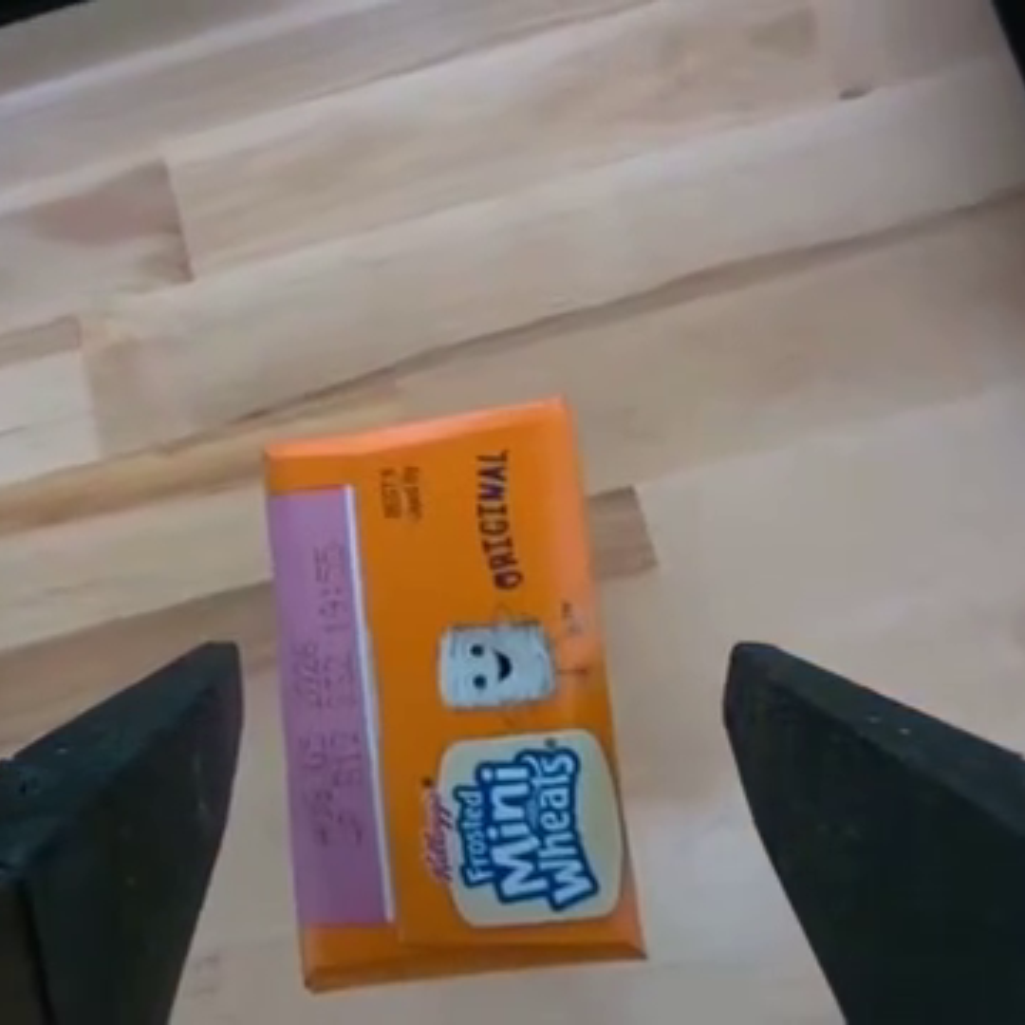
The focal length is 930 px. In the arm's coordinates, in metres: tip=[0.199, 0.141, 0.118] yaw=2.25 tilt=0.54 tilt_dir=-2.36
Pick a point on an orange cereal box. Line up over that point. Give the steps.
Orange cereal box: at (454, 710)
Spot straight below the gripper: (487, 682)
Error right in the picture ≈ -0.004 m
Error up in the picture ≈ -0.003 m
Picture right, in the arm's axes = (cos(yaw), sin(yaw)) = (cos(2.25), sin(2.25)) = (-0.628, 0.778)
Picture up, in the arm's axes = (-sin(yaw), cos(yaw)) = (-0.778, -0.628)
Move = error right * picture right + error up * picture up = -0.004 * (-0.628, 0.778) + (-0.003) * (-0.778, -0.628) = (0.005, -0.001) m
Goal = tip + move = (0.199, 0.141) + (0.005, -0.001) = (0.204, 0.140) m
Length of the move = sqrt(0.005^2 + (-0.001)^2) = 0.005 m
Already lined up (within 0.02 m)? 0.005 < 0.02, so yes
